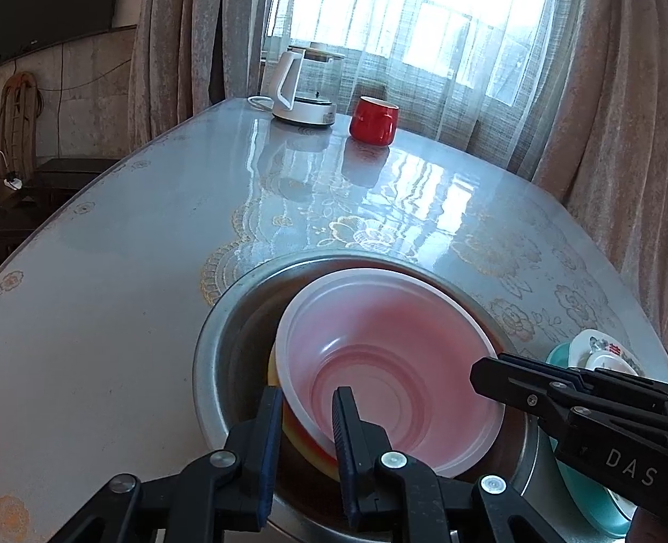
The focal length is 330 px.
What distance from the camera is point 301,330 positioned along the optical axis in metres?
0.157

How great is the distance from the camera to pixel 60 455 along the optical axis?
0.352 ft

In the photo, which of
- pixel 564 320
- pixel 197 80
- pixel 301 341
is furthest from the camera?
pixel 197 80

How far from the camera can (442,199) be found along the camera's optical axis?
0.480 meters

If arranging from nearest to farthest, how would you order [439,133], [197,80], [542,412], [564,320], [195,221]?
1. [542,412]
2. [195,221]
3. [564,320]
4. [197,80]
5. [439,133]

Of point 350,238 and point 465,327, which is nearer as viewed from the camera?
point 465,327

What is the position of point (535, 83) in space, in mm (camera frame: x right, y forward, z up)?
(741, 889, 704)

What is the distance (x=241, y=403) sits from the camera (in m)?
0.125

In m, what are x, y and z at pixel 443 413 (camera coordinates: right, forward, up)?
(0.062, 0.164, -0.077)

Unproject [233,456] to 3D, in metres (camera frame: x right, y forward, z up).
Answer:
(-0.026, 0.073, -0.048)

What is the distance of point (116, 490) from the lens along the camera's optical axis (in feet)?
0.170

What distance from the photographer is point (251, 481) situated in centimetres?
6.7

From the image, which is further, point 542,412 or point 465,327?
point 465,327

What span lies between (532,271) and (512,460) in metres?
0.328

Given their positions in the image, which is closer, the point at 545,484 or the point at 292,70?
the point at 545,484

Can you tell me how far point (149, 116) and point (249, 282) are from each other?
3.962 ft

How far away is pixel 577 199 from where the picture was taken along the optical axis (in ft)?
2.941

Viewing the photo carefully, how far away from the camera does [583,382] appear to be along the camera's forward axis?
122 millimetres

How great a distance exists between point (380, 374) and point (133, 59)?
1302 mm

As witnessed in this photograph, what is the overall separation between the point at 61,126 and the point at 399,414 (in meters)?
1.728

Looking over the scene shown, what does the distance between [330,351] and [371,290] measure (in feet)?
0.136

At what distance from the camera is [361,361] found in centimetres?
19.0

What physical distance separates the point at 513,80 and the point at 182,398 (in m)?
1.300
